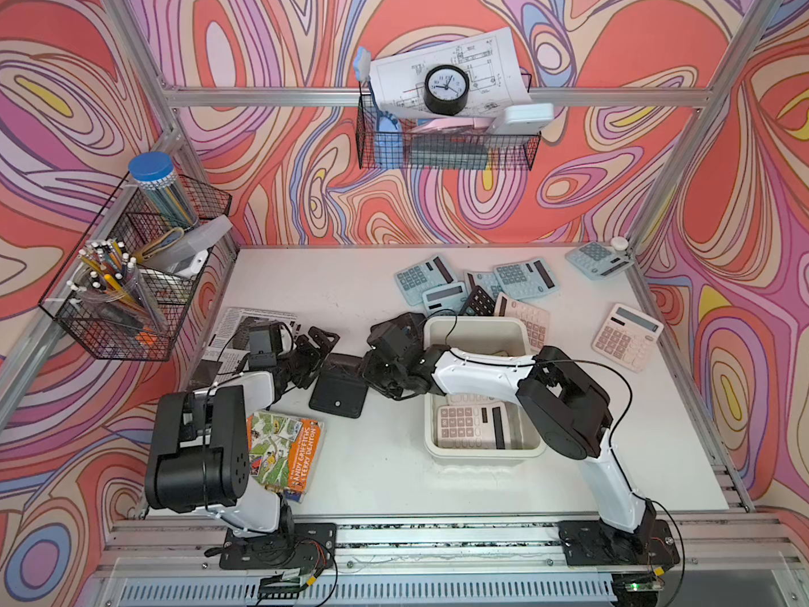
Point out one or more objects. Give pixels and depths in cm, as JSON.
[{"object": "grey stapler in basket", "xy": [188, 256], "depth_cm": 73.7}, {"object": "blue calculator", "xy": [415, 280], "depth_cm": 113.1}, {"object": "blue calculator far corner", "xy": [594, 259], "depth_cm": 117.0}, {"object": "clear cup of pencils", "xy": [107, 276], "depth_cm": 57.0}, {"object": "black round clock", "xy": [447, 86], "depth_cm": 80.0}, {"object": "white paper drawing sheet", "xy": [490, 63], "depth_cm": 84.2}]
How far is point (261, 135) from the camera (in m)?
0.99
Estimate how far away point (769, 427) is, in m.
0.79
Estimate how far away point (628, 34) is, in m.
0.83
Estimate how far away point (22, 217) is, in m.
0.60
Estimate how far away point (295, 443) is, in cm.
81.9
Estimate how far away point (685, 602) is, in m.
0.70
